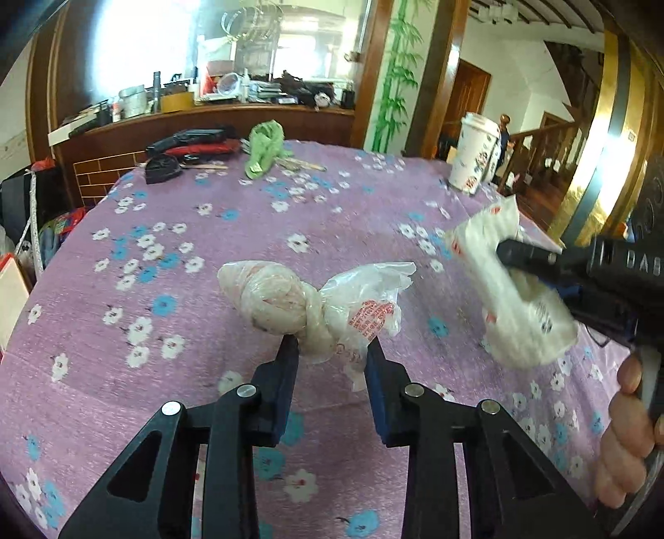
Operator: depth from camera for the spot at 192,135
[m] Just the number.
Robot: 0.388
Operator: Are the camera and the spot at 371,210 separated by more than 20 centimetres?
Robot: Yes
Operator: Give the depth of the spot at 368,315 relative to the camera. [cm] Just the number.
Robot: 11.0
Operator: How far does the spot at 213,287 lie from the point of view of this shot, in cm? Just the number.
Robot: 20.0
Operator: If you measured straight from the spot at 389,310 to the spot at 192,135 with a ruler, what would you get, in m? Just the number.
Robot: 0.496
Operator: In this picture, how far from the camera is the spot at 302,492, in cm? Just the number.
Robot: 10.1
